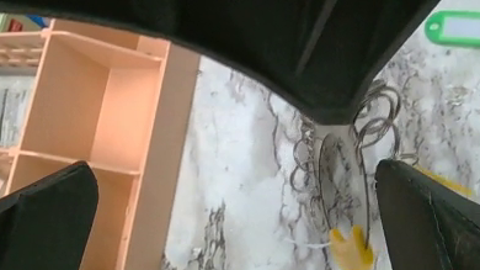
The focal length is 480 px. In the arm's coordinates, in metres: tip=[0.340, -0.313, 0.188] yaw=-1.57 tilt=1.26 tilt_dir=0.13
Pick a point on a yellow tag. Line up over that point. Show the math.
Yellow tag: pixel (351, 253)
Where the gripper would land: (353, 231)
Offset right in the picture ≈ -0.002 m
Offset up in the picture ≈ -0.013 m
Picture right, in the arm's axes = (cos(yaw), sin(yaw)) = (cos(-1.57), sin(-1.57)) = (0.001, -1.000)
Picture up, in the arm's axes = (-sin(yaw), cos(yaw)) = (1.000, 0.001)
Move = offset right × picture right + offset up × picture up = -0.002 × (0.001, -1.000) + (-0.013) × (1.000, 0.001) = (-0.013, 0.002) m
Target = tip + move = (0.340, -0.313) + (-0.013, 0.002) = (0.327, -0.311) m
Length of the move = √((-0.013)² + 0.002²) = 0.013 m
Lined up before the move (within 0.02 m)? 0.013 < 0.02, so yes
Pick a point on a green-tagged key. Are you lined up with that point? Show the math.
Green-tagged key: pixel (456, 28)
Where the gripper would land: (353, 231)
Offset right in the picture ≈ 0.076 m
Offset up in the picture ≈ 0.119 m
Picture right, in the arm's axes = (cos(yaw), sin(yaw)) = (cos(-1.57), sin(-1.57)) = (0.001, -1.000)
Picture up, in the arm's axes = (-sin(yaw), cos(yaw)) = (1.000, 0.001)
Move = offset right × picture right + offset up × picture up = 0.076 × (0.001, -1.000) + 0.119 × (1.000, 0.001) = (0.119, -0.076) m
Target = tip + move = (0.340, -0.313) + (0.119, -0.076) = (0.459, -0.389) m
Length of the move = √(0.119² + (-0.076)²) = 0.141 m
Lined up (within 0.02 m)? 0.141 ≥ 0.02, so no
